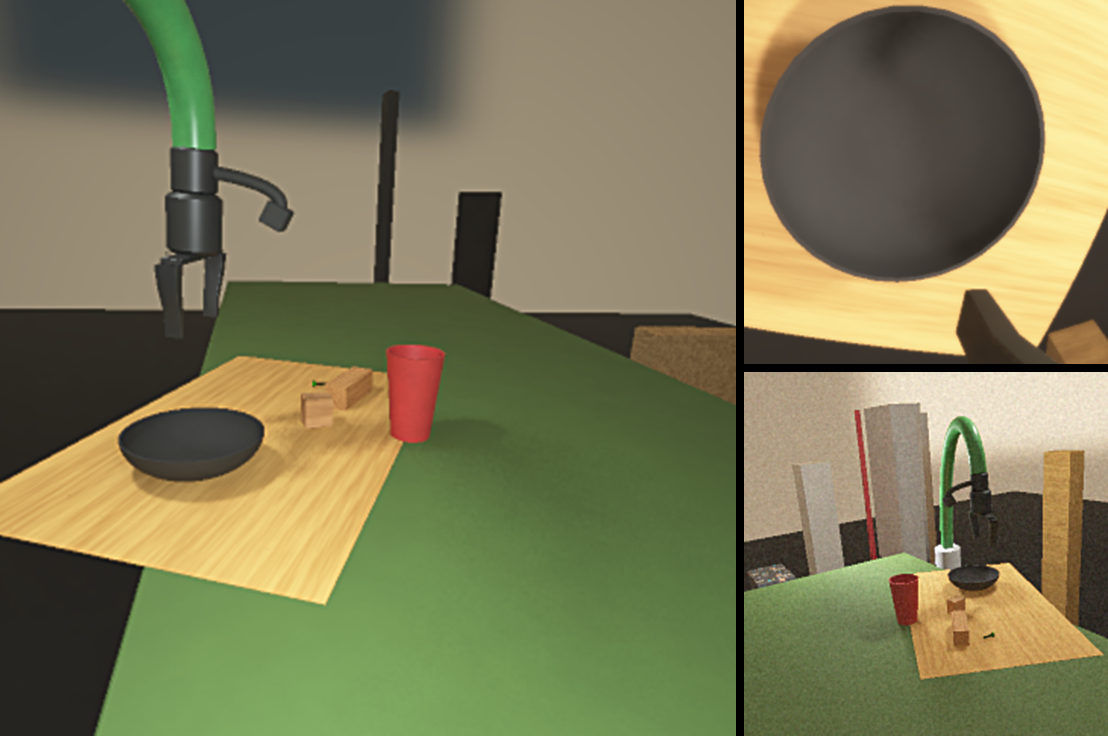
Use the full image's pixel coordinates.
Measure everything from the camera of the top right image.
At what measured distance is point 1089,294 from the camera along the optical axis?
133.6 centimetres

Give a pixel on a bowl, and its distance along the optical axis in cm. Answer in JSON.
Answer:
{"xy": [902, 143], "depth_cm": 25.9}

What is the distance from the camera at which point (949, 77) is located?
0.25 meters

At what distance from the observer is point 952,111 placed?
0.26m

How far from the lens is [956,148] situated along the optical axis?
0.878ft

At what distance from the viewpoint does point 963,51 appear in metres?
0.23

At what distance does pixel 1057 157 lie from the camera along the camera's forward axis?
29.0 cm
